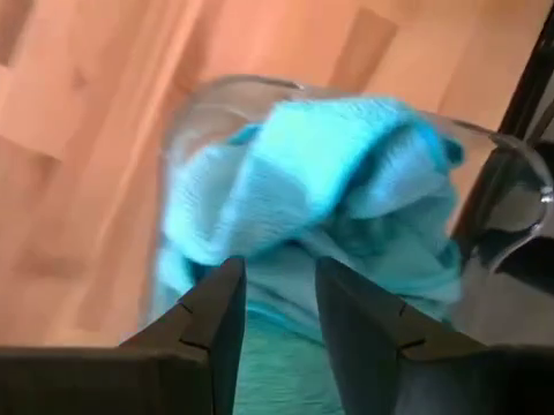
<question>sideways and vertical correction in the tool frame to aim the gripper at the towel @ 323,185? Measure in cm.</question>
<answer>1.4 cm right, then 2.0 cm up</answer>
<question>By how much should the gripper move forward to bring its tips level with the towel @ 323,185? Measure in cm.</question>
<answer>2.5 cm</answer>
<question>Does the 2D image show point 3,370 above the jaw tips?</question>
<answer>no</answer>
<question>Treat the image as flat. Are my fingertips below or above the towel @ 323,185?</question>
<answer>below</answer>
